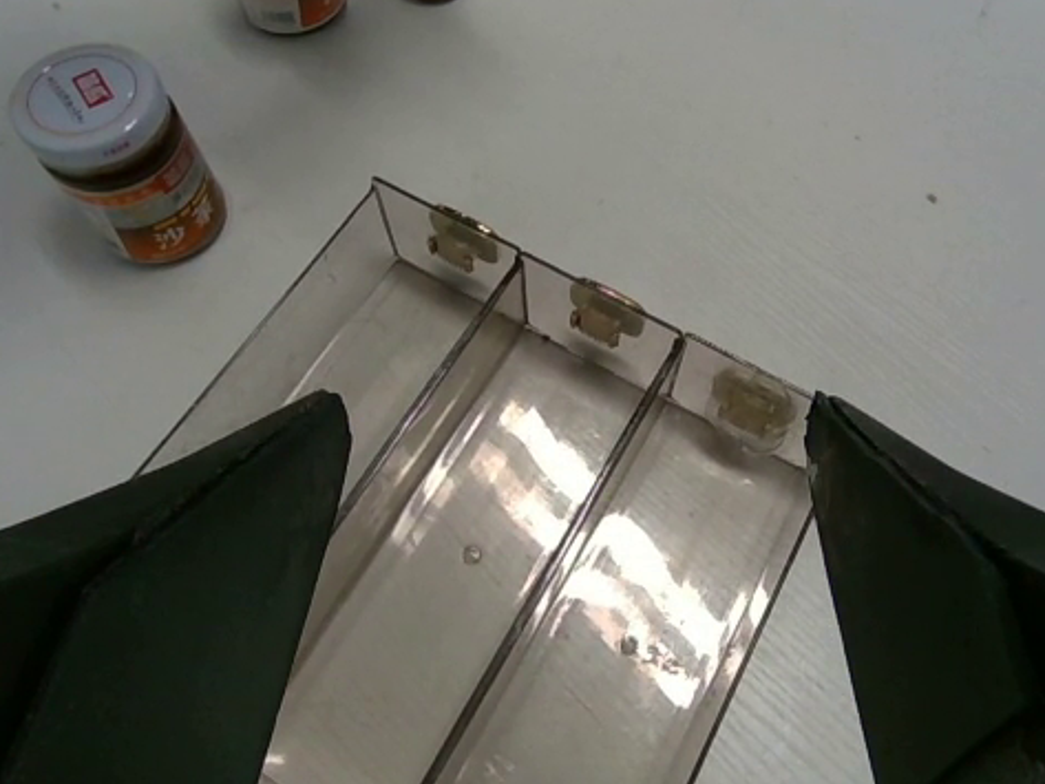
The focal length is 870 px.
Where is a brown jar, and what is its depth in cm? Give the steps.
Position in the image: (93, 113)
Opposite edges: (59, 51), (175, 262)
Size in pixels = sqrt((175 - 59)^2 + (262 - 51)^2) = 241 px
Physical size ≈ 10.7 cm
Distance from the camera = focal length * physical size / size in pixels = 870 * 10.7 / 241 = 38.6 cm
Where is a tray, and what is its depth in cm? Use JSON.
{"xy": [575, 515], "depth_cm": 38.9}
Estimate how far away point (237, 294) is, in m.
0.43
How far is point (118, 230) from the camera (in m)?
0.41
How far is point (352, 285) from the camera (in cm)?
42.9
